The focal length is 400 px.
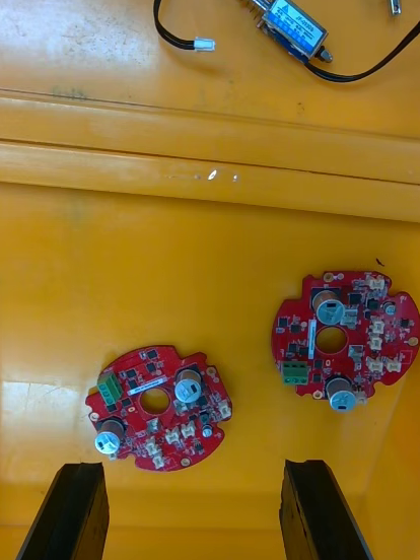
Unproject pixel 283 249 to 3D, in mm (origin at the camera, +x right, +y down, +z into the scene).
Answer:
(43, -18, 237)

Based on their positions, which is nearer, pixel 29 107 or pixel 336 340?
pixel 29 107

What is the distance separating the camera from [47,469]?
0.921 feet

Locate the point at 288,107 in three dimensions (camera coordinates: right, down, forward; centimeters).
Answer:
(4.1, -9.1, 21.1)

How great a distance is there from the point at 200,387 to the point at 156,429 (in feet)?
0.166

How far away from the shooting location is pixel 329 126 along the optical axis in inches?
8.50

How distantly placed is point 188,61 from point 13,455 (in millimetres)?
277

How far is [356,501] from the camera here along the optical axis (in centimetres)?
31.5

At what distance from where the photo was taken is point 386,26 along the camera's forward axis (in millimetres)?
201

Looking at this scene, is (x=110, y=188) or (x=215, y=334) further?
(x=215, y=334)

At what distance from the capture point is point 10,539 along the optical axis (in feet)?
0.948

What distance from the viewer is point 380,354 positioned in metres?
0.250

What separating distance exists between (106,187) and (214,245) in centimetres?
9.0

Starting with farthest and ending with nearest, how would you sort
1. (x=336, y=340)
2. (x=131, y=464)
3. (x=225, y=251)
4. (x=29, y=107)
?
(x=131, y=464) > (x=336, y=340) > (x=225, y=251) > (x=29, y=107)

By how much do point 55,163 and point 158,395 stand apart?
16.4 centimetres

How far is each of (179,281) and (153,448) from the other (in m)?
0.115

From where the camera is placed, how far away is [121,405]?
0.257m

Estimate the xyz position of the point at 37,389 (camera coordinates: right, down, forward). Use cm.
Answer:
(-11.4, 7.2, 25.7)

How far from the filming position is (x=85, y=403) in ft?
0.841

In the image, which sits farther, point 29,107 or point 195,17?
point 195,17

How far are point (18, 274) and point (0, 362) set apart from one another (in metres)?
0.063

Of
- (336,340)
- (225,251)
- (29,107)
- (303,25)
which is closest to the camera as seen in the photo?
(29,107)

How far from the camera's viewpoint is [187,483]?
0.968 ft
